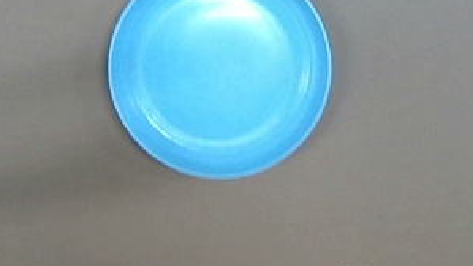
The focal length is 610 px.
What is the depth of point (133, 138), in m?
0.573
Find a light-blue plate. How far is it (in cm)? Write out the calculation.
Location: (219, 54)
Edges: (108, 68), (331, 68)
Span in pixels = 331 − 108 = 223 px
Real span ≈ 19.8 cm
Distance from the camera = focal length × real span ÷ span in pixels = 610 × 19.8 ÷ 223 = 54.2 cm
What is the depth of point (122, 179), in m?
0.578
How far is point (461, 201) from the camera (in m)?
0.577
